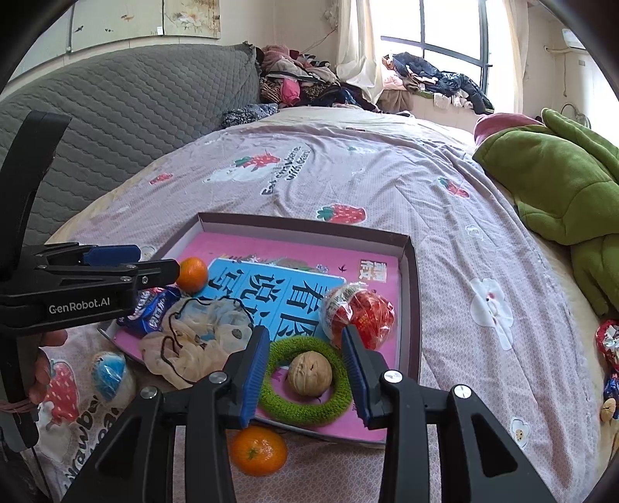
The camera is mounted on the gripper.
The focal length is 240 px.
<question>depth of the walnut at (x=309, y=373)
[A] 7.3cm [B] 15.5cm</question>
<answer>B</answer>
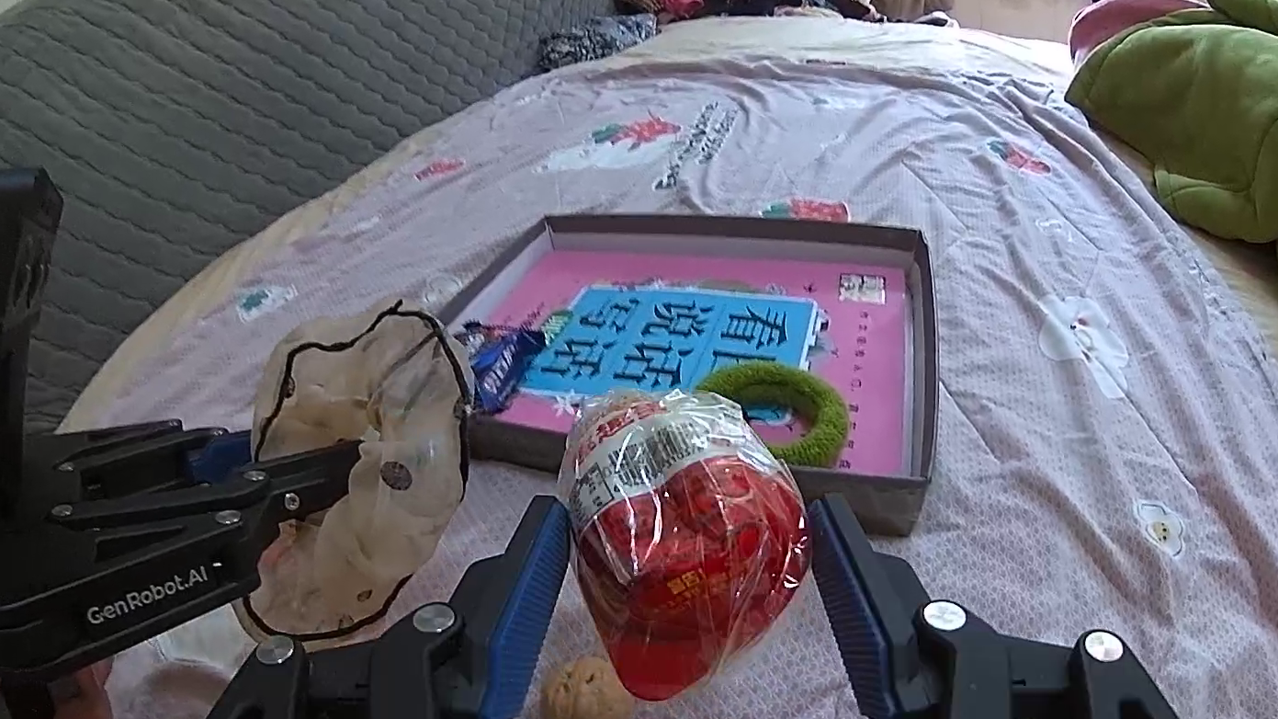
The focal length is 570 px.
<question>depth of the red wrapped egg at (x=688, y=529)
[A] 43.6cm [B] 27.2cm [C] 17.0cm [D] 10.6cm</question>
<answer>D</answer>
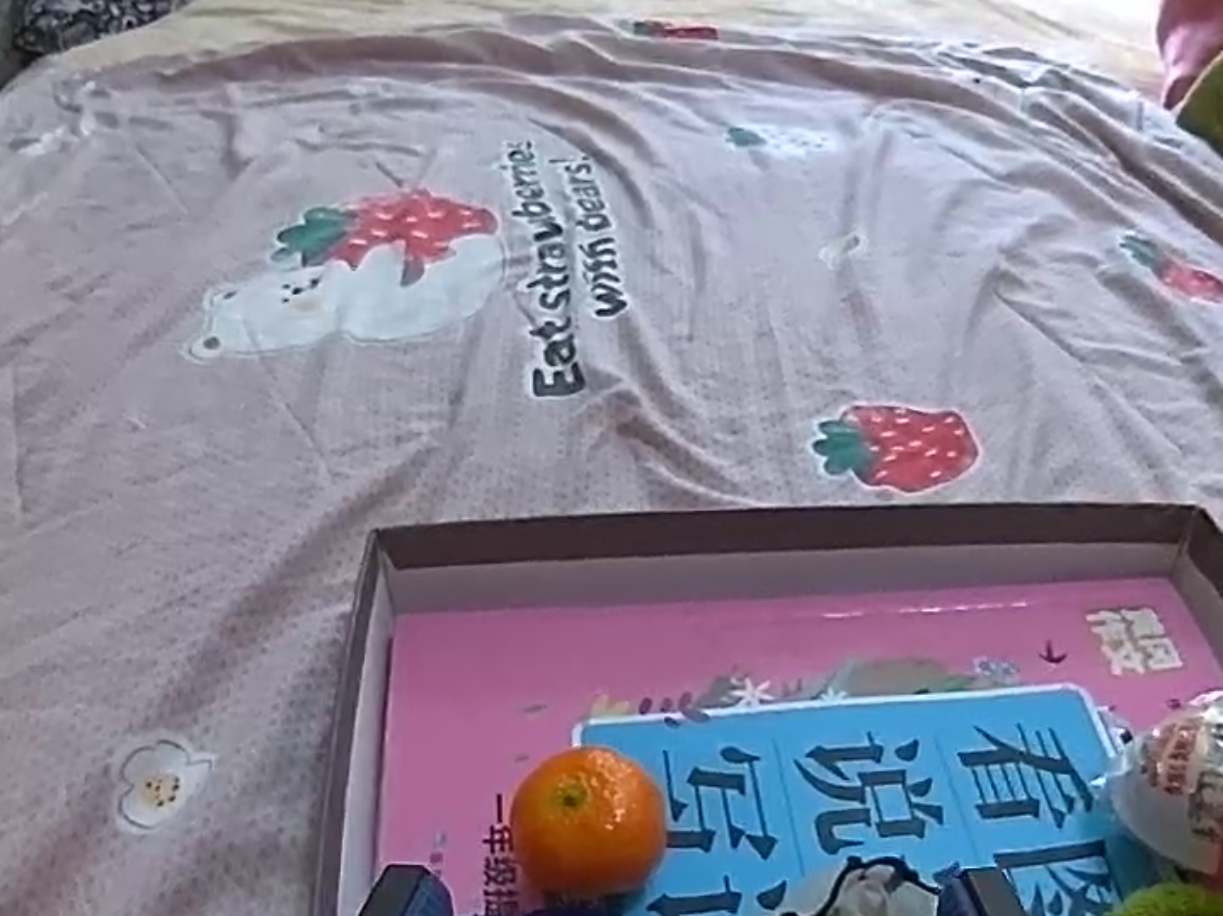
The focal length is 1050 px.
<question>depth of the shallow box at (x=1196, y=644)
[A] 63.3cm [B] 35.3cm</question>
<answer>B</answer>
